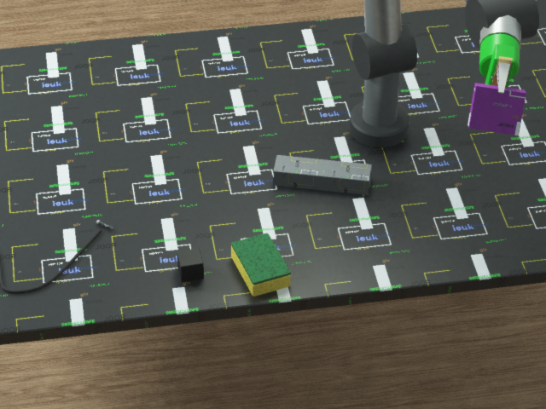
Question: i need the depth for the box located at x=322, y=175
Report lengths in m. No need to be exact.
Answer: Seen from the camera, the box located at x=322, y=175 lies at a depth of 2.8 metres.

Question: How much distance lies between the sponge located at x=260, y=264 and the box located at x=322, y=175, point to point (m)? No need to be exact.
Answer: A straight line from the sponge located at x=260, y=264 to the box located at x=322, y=175 would be 0.3 metres long.

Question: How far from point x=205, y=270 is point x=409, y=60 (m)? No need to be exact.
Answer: Point x=409, y=60 and point x=205, y=270 are 0.6 metres apart.

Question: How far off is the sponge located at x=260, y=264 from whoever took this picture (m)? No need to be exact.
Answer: The sponge located at x=260, y=264 lies at roughly 2.7 metres from the camera.

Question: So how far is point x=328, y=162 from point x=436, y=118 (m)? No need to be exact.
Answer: Going straight from point x=328, y=162 to point x=436, y=118 covers 0.3 metres.

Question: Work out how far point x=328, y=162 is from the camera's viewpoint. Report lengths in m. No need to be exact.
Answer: Measured from the camera, point x=328, y=162 is 2.9 metres away.

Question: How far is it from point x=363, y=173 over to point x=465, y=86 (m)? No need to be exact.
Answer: The Euclidean distance from point x=363, y=173 to point x=465, y=86 measures 0.4 metres.

